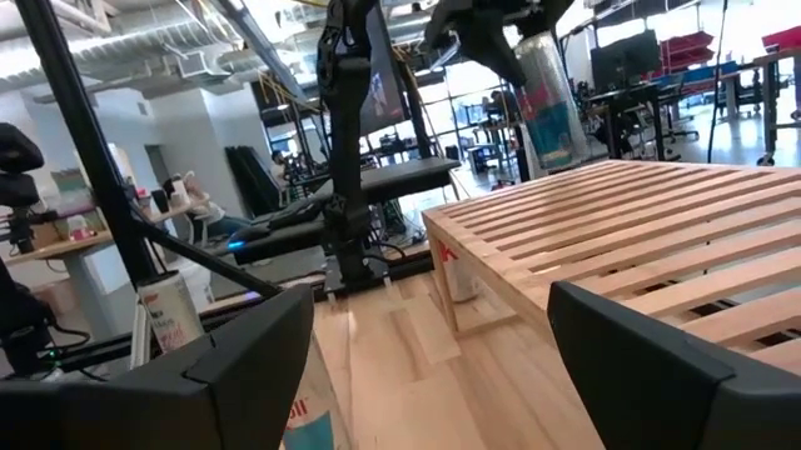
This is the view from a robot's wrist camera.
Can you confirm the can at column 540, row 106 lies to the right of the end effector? Yep.
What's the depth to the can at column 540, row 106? 41.9 cm.
